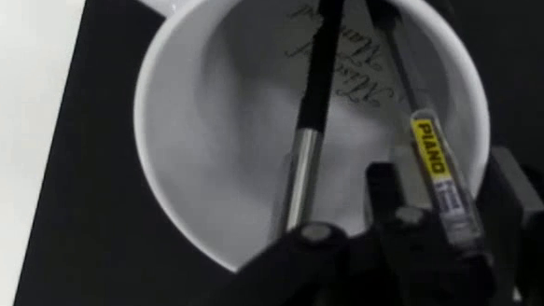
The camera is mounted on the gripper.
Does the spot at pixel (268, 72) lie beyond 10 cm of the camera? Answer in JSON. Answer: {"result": true}
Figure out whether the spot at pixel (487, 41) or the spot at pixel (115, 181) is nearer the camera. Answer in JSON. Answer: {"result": "spot at pixel (487, 41)"}
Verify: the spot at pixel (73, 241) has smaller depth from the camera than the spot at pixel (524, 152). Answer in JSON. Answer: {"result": false}
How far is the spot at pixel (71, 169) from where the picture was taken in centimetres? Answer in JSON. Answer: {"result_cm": 29.5}
